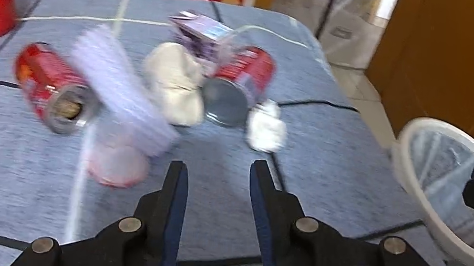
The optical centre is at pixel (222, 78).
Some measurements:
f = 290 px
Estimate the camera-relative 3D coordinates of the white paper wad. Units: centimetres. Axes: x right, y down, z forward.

3.7, 2.9, 24.4

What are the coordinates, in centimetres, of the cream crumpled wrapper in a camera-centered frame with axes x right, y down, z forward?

-3.9, -0.7, 24.8

